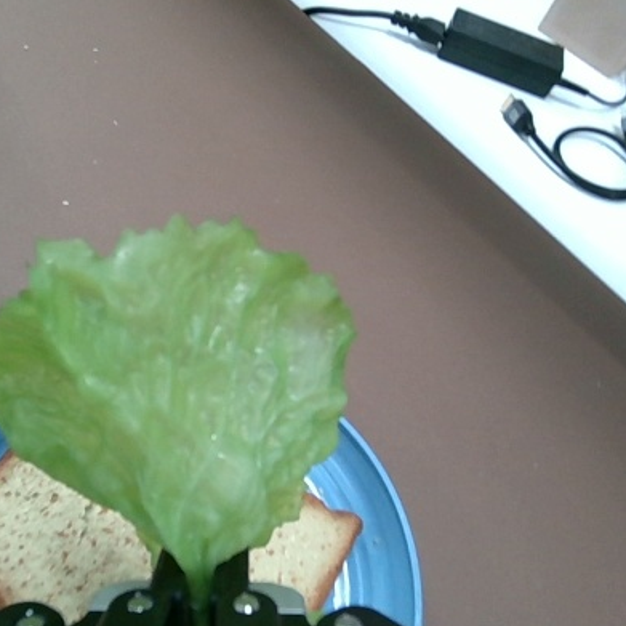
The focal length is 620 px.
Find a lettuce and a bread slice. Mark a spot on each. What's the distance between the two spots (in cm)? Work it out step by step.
Lettuce: at (164, 372), depth ~ 13.8 cm
Bread slice: at (36, 541), depth ~ 22.8 cm
Gap in the image plane ~ 9.1 cm
Depth gap = 22.8 - 13.8 = 9.0 cm
Distance = sqrt(gap in the image plane**2 + depth gap**2) = sqrt(9.1**2 + 9.0**2) = 12.8 cm
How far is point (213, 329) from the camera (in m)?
0.141
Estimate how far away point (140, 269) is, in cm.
14.2
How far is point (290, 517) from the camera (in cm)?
14.7
